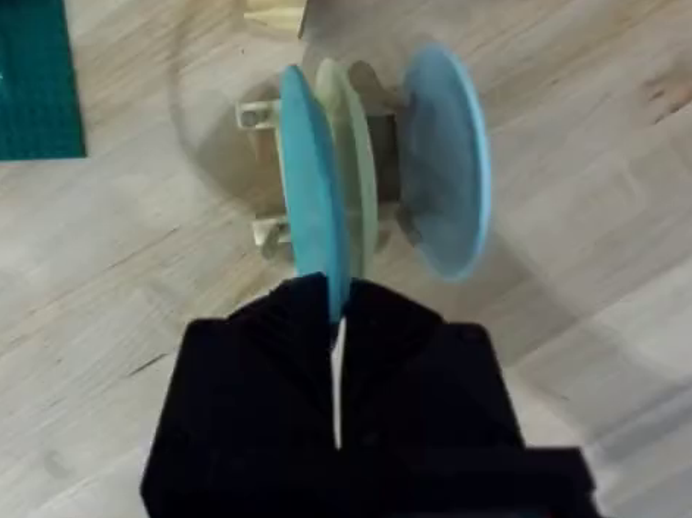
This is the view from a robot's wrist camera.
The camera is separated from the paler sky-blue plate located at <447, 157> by 24.6 centimetres.
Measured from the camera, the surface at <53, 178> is 32.0 centimetres away.
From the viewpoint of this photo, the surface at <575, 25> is 31.6 centimetres away.
